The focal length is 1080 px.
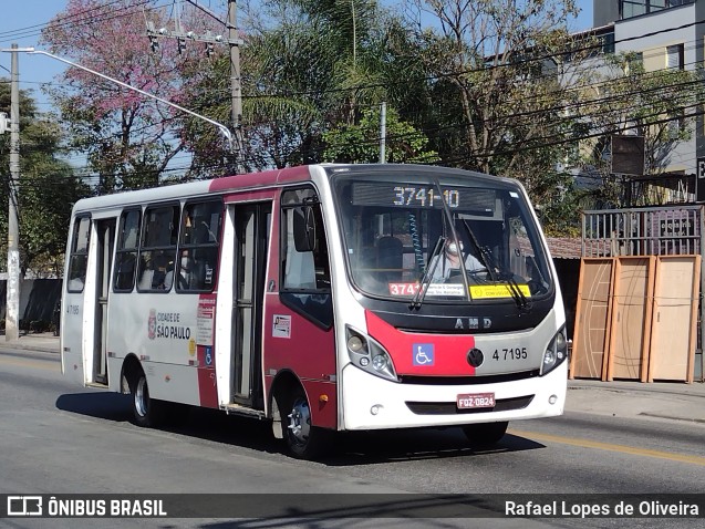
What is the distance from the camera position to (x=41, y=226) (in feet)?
137

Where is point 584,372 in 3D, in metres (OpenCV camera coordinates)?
(4.32, 2.01, 20.14)

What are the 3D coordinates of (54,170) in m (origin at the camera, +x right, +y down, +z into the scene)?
(-11.58, -3.64, 42.16)

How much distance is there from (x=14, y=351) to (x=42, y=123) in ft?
51.7

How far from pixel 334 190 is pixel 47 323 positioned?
3479 centimetres

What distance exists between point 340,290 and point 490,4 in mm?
21964

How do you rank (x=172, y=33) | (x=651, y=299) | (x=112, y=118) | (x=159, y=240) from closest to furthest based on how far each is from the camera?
(x=159, y=240)
(x=651, y=299)
(x=172, y=33)
(x=112, y=118)

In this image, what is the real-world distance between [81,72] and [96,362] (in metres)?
25.9

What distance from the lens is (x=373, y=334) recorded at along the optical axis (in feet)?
31.8

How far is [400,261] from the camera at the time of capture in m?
10.1

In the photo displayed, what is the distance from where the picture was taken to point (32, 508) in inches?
339

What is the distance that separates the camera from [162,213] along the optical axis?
13525mm

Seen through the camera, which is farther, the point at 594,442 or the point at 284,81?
the point at 284,81

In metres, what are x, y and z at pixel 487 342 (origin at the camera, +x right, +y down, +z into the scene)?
(1.25, 0.72, 10.03)

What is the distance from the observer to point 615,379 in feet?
64.6

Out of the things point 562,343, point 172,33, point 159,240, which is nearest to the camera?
point 562,343

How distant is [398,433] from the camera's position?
41.7ft

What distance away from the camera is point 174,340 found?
12.9m

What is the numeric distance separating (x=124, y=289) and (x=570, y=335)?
35.5 feet

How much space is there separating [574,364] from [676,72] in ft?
72.9

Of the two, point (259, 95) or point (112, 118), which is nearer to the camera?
point (259, 95)

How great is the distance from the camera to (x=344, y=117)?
1208 inches

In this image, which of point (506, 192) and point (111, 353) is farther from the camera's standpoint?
point (111, 353)
